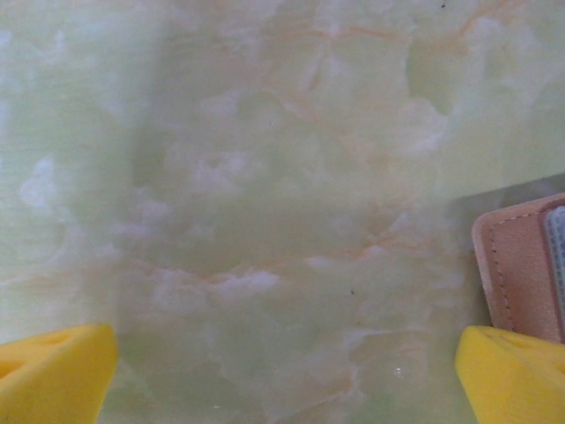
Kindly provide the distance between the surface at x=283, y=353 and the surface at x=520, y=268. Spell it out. seven centimetres
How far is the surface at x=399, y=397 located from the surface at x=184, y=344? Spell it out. six centimetres
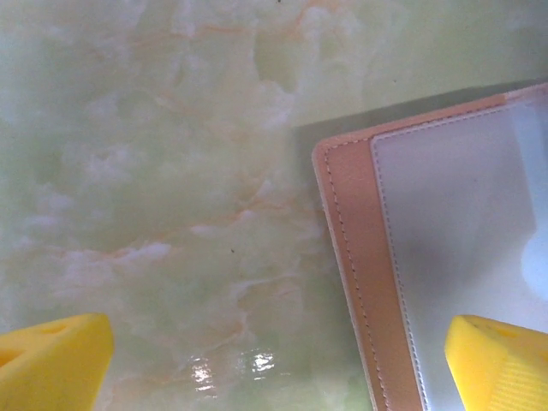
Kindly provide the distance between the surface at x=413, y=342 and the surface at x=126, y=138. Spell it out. eleven centimetres
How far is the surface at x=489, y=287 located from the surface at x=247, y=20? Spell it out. eleven centimetres
